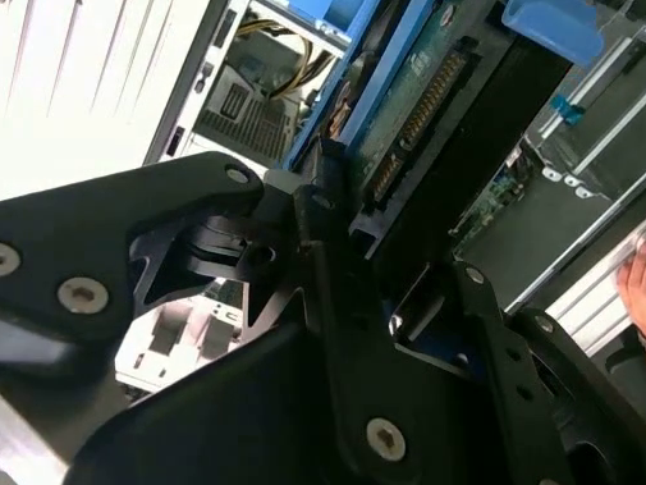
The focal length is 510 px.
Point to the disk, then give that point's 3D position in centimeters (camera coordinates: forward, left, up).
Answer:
(443,119), at (11.0, -2.7, 2.7)

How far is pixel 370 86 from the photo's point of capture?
154 millimetres

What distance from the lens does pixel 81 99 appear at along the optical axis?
20.94 inches

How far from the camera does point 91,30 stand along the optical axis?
0.489 m

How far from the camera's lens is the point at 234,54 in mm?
483

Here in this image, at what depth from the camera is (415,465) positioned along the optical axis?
6.5 centimetres

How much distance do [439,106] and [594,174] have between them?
37.5cm

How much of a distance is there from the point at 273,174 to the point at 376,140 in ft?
0.094

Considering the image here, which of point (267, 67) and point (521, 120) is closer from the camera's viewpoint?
point (521, 120)

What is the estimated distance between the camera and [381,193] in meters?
0.121

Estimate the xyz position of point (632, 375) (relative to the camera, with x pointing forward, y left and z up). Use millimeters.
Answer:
(818, -506, -218)

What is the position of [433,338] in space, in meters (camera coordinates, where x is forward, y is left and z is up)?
(0.119, -0.026, -0.022)

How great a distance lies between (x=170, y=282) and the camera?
104 mm

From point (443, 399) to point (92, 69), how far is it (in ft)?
1.762

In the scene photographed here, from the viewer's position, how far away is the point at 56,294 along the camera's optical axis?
67 mm

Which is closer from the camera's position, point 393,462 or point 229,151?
point 393,462

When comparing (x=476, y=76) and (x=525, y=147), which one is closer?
(x=476, y=76)

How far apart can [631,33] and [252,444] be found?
1.273 feet
